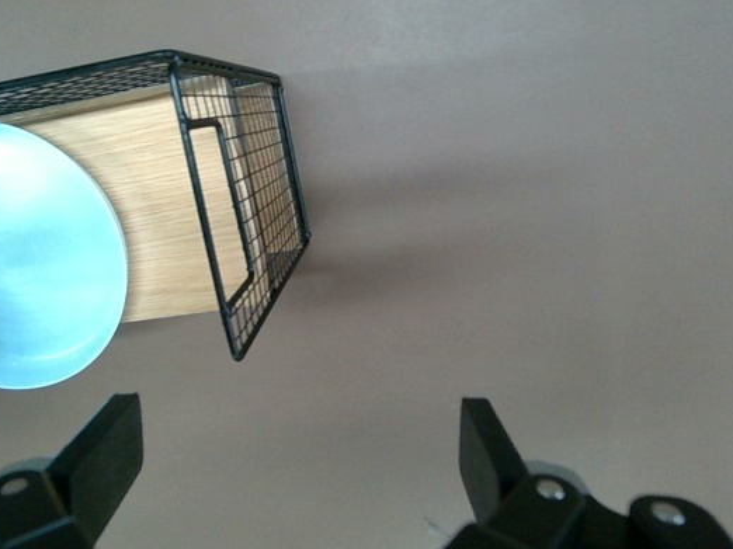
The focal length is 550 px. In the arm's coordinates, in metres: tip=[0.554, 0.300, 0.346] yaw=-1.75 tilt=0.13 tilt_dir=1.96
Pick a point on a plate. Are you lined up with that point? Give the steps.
Plate: pixel (23, 261)
Where the gripper would land: (367, 208)
Gap right in the picture ≈ -0.229 m
Gap up in the picture ≈ -0.009 m
Picture right, in the arm's axes = (cos(yaw), sin(yaw)) = (cos(-1.75), sin(-1.75)) = (-0.178, -0.984)
Picture up, in the arm's axes = (-sin(yaw), cos(yaw)) = (0.984, -0.178)
Move = gap right * picture right + gap up * picture up = -0.229 * (-0.178, -0.984) + (-0.009) * (0.984, -0.178) = (0.032, 0.227) m
Target = tip + move = (0.554, 0.300) + (0.032, 0.227) = (0.586, 0.527) m
Distance to move = sqrt(0.032^2 + 0.227^2) = 0.229 m
Lined up (within 0.02 m)? 0.229 >= 0.02, so no
